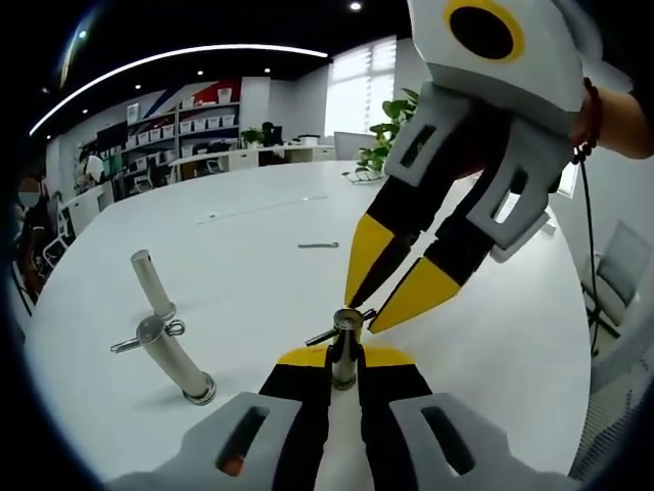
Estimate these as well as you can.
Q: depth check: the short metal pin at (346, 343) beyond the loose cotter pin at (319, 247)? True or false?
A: false
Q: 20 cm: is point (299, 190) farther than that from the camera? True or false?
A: true
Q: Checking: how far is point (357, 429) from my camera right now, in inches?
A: The depth is 3.6 in.
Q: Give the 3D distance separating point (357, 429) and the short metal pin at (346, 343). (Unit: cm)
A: They're about 6.0 cm apart.
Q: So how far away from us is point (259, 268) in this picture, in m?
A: Approximately 0.229 m.
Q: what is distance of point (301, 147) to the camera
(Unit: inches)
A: It's 120.7 in away.
